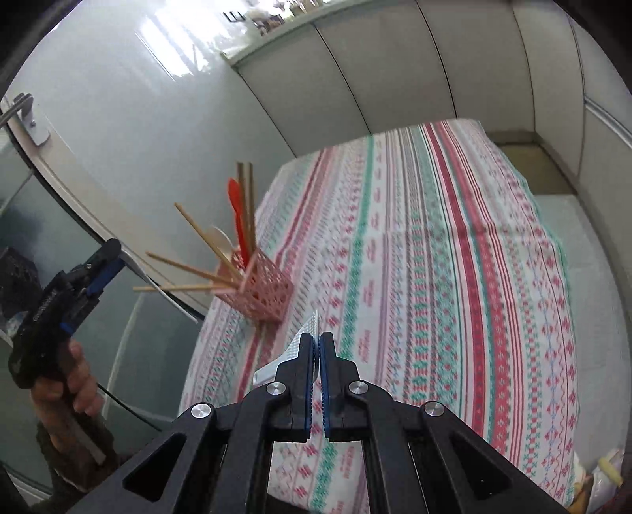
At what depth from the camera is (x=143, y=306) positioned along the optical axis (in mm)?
397

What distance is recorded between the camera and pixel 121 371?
0.334 meters

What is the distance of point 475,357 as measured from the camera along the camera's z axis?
0.703ft

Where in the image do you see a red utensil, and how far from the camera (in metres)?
(239,222), 0.287 metres

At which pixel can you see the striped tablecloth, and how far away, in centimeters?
[435,237], 31.8 centimeters

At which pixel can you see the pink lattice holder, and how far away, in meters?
(263, 293), 0.330 meters

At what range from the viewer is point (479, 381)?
19.9cm

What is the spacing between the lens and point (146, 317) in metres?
0.404

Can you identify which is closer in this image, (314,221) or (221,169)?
(314,221)

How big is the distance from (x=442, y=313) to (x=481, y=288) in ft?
0.199

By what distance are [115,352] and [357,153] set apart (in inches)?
27.85

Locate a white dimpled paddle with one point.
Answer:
(290, 354)

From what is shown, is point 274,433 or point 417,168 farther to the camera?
point 417,168

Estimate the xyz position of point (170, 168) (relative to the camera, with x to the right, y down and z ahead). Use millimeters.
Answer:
(-426, -318, 559)

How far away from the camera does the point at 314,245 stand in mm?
424

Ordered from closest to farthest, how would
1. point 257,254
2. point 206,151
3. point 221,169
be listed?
point 257,254 → point 206,151 → point 221,169

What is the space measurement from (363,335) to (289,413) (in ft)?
0.767

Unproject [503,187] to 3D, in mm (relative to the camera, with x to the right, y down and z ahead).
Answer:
(312, -152, 301)

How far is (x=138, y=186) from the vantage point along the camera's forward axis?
1.553 feet

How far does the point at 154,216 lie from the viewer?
0.527 metres

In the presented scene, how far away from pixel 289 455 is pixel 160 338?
1.218 feet
